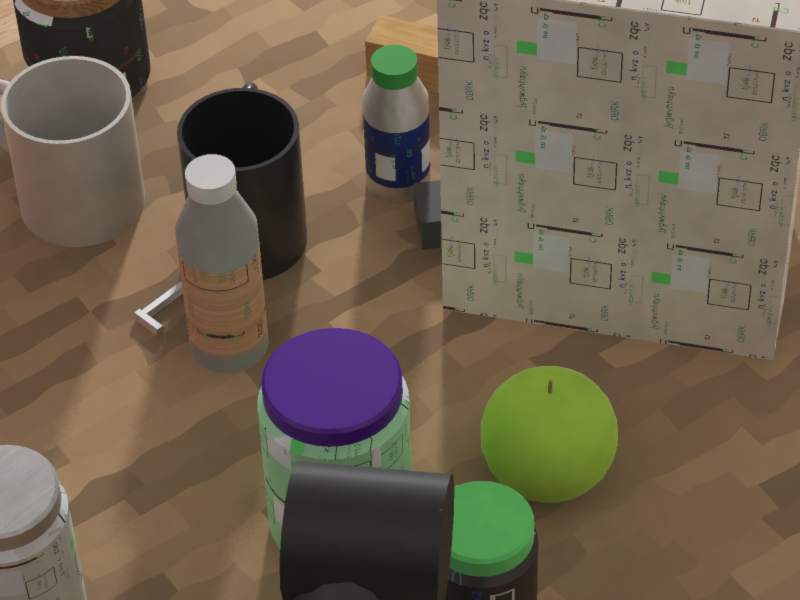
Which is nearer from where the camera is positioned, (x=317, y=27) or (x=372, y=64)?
(x=372, y=64)

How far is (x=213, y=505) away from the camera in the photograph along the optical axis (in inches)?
60.04

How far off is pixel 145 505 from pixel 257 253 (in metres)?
0.169

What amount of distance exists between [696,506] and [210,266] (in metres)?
0.328

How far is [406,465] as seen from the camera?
1.451 m

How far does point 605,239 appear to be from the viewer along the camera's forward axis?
1.549 m

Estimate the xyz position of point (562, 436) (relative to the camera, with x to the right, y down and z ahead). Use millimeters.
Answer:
(95, 80, 1467)

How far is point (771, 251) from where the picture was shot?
1.523m

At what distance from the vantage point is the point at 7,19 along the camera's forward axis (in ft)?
10.312

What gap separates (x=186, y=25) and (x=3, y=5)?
4.545ft

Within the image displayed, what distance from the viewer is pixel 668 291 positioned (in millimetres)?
1569

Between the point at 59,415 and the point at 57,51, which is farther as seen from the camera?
the point at 57,51

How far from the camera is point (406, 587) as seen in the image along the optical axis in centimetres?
110.0

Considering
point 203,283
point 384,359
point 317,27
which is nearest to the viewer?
point 384,359

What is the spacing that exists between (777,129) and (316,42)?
46.6cm

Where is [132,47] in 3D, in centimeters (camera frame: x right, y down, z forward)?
(-18.6, -17.5, 174.3)

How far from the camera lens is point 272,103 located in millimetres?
1629
